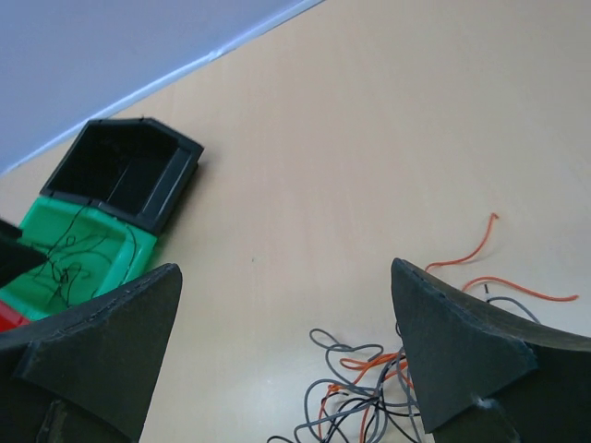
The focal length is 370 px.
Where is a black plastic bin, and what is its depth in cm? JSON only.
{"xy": [127, 168], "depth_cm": 53.5}
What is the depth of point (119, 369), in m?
0.098
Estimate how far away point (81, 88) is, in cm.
63.5
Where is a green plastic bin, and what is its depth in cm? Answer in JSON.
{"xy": [97, 253], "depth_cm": 47.2}
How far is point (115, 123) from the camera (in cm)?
45.2
